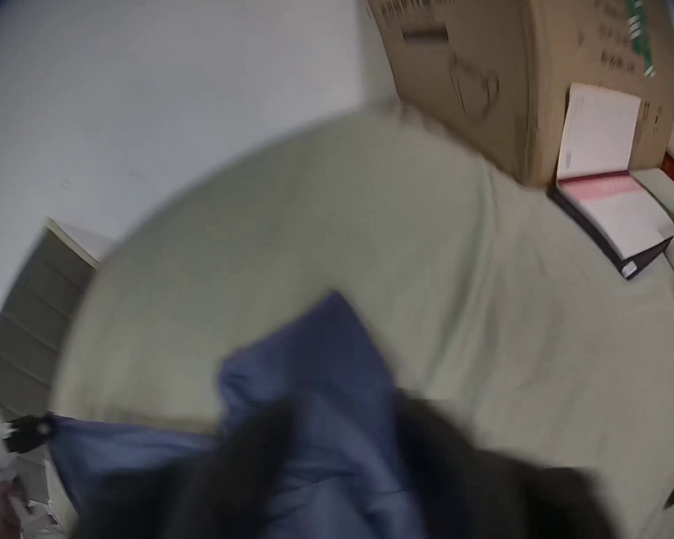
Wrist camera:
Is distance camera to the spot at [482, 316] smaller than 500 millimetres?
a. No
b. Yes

b

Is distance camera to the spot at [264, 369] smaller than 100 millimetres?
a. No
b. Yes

a

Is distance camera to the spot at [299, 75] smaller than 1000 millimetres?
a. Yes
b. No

a

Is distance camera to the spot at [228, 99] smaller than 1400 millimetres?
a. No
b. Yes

b

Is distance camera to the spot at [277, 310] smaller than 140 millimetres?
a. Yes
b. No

b

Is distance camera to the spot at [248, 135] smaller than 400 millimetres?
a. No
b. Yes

a

